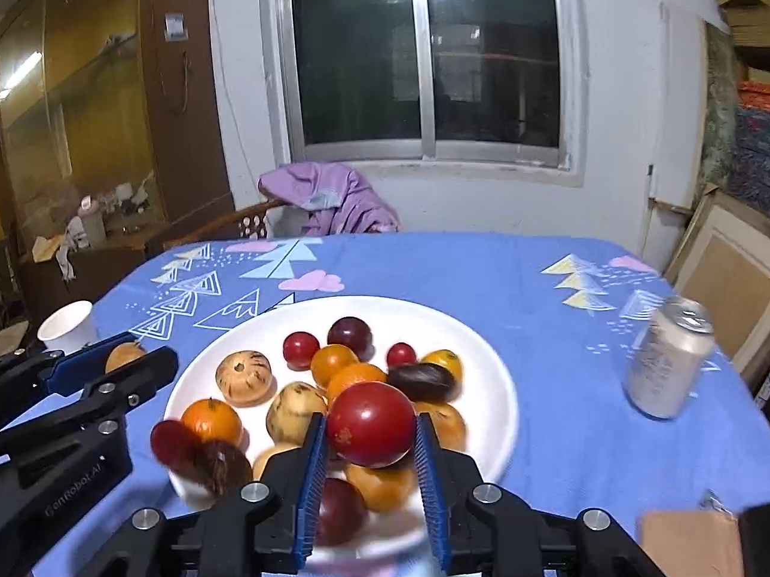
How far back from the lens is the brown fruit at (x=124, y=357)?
14.6 cm
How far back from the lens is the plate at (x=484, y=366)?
27.8 cm
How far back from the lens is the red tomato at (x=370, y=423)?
11.0 cm
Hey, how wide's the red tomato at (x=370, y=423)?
2.8 cm
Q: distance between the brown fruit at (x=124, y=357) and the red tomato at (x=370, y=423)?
12.4 cm
